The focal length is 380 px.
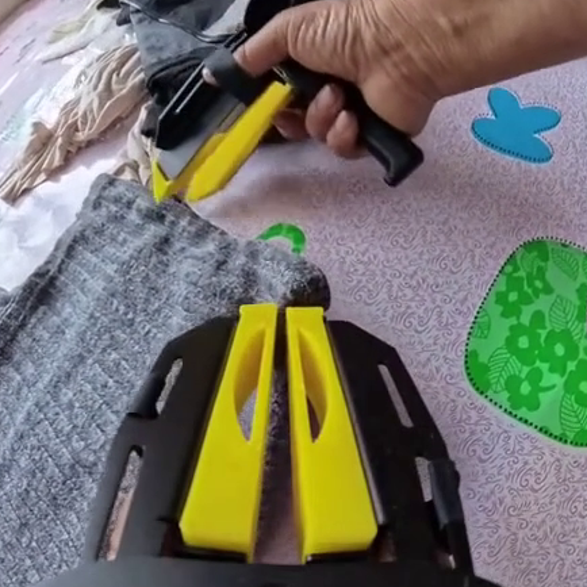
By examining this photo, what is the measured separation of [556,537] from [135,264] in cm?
41.0

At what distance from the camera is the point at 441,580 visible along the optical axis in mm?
48

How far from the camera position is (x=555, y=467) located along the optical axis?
0.217m

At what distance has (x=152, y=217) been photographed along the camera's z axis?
0.351m

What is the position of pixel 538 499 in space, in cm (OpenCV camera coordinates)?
(17.5, 14.0, 21.1)

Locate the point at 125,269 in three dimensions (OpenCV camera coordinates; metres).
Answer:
(-0.158, -0.024, 0.337)

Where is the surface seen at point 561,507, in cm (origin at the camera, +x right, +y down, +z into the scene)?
(19.2, 14.5, 20.3)

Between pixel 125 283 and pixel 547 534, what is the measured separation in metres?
0.401

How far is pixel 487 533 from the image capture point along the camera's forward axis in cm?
21.2

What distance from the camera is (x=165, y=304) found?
0.981 feet

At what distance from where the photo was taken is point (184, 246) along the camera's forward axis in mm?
322

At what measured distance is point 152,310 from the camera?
306mm

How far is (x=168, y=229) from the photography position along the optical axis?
1.113 ft

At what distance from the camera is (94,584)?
0.140 ft
